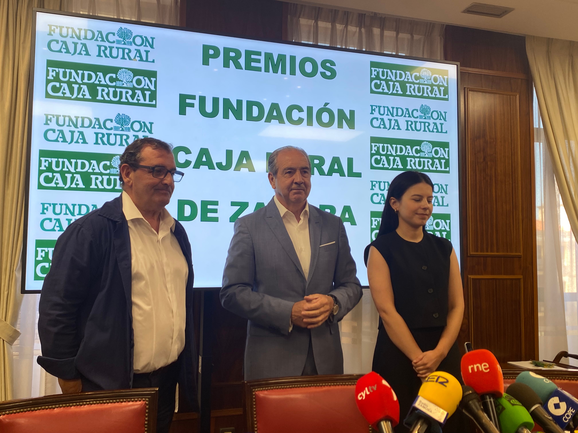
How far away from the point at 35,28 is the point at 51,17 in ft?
0.38

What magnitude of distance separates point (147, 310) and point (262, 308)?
516 millimetres

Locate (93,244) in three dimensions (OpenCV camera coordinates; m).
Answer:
(-0.79, 0.11, 1.89)

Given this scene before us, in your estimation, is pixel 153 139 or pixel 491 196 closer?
pixel 153 139

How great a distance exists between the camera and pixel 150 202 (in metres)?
2.10

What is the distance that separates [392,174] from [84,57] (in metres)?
2.06

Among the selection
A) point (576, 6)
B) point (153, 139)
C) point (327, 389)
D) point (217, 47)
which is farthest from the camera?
point (576, 6)

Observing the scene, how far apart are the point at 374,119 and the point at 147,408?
2.41 m

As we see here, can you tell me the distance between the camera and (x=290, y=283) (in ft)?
7.55

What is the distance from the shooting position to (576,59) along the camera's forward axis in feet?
13.5

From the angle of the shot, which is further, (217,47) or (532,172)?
(532,172)

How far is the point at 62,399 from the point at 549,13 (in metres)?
4.04

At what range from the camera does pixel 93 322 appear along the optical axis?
6.16 ft

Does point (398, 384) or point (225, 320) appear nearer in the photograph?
point (398, 384)

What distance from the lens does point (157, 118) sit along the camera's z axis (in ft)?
9.09

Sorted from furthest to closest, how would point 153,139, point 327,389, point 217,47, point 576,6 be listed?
point 576,6 → point 217,47 → point 153,139 → point 327,389

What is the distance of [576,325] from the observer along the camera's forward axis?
4.07 m

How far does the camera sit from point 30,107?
2535 millimetres

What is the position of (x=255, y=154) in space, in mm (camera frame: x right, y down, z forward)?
(-207, -388, 2906)

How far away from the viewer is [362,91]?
3.19 m

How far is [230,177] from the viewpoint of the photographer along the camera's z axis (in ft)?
9.34

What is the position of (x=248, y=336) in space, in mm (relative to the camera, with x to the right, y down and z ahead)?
(-207, 611, 2367)

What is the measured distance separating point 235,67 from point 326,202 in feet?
3.40
